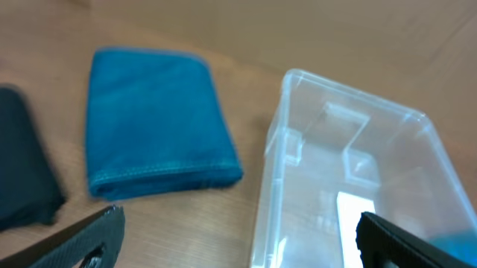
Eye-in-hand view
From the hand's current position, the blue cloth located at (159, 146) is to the left.
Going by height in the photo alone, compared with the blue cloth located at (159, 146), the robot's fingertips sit lower.
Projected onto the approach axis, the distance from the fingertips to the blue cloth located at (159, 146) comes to 23.3 cm.
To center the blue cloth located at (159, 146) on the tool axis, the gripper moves 11.4 cm left and 9.6 cm down.
